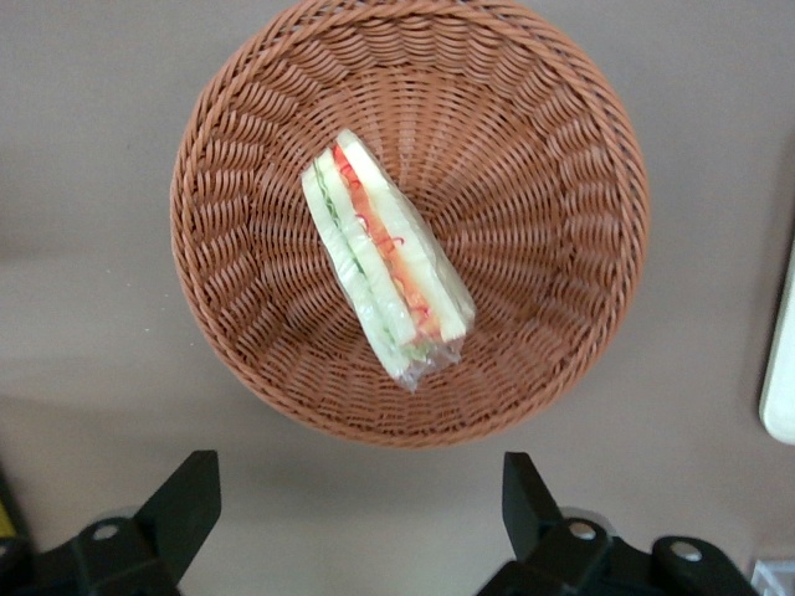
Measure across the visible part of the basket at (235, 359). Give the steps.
Real size ≈ 28.7 cm
Opposite edges: (172, 224), (647, 224)
Apparent size = 647 - 172 = 475 px
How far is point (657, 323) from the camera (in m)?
0.371
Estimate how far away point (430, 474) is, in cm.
43.1
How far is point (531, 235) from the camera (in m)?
0.334
